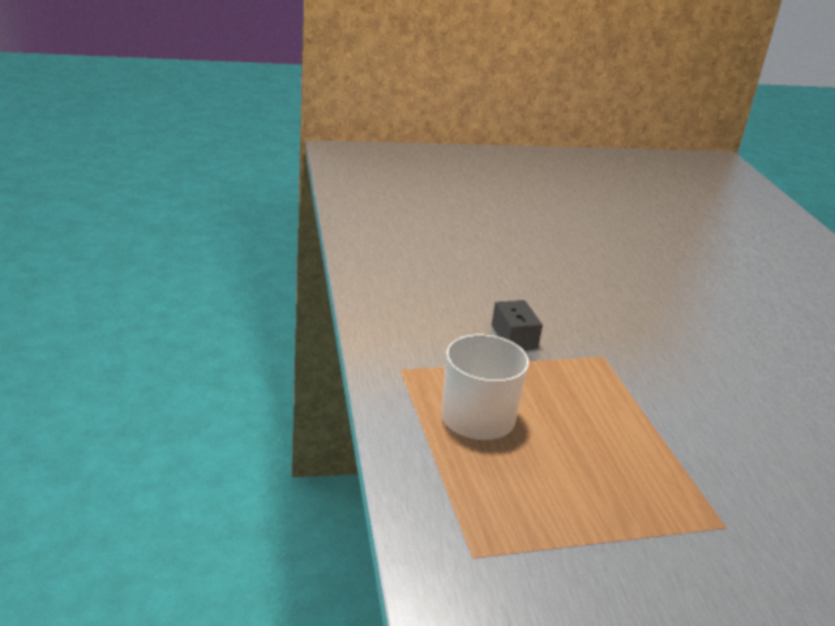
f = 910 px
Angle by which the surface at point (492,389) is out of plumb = 2 deg
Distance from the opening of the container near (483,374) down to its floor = 0.085 metres
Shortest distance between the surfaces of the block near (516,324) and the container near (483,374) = 0.111 metres
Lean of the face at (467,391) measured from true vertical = 2 deg
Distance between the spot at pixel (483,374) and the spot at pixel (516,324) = 0.124 metres
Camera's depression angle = 31 deg
